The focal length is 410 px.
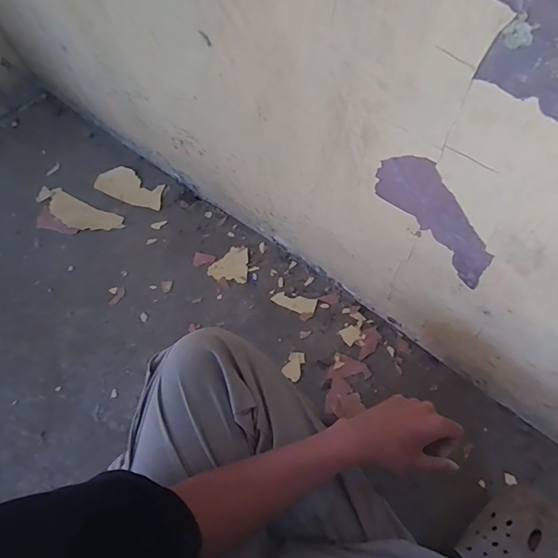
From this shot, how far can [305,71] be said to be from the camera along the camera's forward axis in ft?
1.372

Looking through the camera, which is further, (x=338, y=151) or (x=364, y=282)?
(x=364, y=282)

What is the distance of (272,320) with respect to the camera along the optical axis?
2.555ft

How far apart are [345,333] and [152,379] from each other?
1.185ft

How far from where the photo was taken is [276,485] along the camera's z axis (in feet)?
1.502

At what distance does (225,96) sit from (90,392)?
573mm

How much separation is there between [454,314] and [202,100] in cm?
47.9

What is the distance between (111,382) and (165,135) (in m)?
0.487

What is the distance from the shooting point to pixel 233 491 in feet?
1.484

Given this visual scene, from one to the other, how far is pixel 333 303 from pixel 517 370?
31.8cm

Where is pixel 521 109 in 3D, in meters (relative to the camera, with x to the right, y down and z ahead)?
(0.177, -0.124, 0.300)

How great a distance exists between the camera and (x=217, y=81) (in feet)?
1.774

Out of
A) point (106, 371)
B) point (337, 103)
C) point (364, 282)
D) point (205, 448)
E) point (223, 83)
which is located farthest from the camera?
point (106, 371)

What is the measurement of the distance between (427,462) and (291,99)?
1.506 ft

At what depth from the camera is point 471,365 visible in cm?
65.0

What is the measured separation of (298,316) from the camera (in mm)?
775

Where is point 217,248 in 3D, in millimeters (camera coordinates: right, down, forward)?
(-129, -64, 861)

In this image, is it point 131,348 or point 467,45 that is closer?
point 467,45

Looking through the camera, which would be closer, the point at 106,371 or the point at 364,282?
the point at 364,282

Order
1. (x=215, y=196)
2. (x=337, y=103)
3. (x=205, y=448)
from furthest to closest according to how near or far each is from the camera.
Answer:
(x=215, y=196) > (x=205, y=448) > (x=337, y=103)

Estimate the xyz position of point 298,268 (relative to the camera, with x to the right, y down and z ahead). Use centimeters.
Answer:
(3.8, -2.0, 82.4)

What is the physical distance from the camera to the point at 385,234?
21.14 inches

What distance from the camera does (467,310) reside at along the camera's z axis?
54.6 cm
